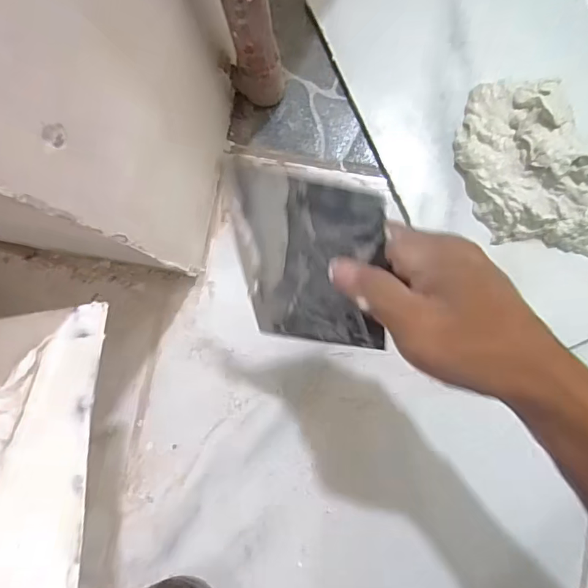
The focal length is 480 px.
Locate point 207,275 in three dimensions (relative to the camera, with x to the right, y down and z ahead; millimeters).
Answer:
(-78, -17, 434)

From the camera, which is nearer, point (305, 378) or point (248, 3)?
point (248, 3)

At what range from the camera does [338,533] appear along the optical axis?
410mm

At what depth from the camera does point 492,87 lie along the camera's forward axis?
1.337 feet

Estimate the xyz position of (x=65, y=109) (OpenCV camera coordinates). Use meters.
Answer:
(-0.095, -0.076, 0.200)

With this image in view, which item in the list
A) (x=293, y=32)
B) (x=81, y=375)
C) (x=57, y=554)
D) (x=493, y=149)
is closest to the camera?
(x=57, y=554)

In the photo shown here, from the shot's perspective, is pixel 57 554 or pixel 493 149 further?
pixel 493 149

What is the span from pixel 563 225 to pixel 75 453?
0.387 meters

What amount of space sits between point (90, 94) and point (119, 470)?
12.86 inches

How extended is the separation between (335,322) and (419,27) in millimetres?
299

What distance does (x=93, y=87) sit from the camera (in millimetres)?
216

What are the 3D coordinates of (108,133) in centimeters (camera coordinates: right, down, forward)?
(-9.1, -7.8, 23.5)

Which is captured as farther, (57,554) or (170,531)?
(170,531)

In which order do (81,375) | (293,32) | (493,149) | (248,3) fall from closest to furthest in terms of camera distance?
(81,375), (248,3), (493,149), (293,32)

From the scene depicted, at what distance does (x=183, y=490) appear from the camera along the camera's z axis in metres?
0.419

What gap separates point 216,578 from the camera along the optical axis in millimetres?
410

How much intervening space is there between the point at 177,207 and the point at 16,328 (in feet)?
0.437

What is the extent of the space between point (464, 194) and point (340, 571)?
0.338m

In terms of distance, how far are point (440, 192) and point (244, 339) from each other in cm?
21.4

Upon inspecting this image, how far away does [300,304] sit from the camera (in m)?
0.304

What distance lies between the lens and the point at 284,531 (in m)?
0.413

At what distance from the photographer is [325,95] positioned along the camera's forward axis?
443 mm

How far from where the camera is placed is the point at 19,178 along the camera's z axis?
18.0 centimetres
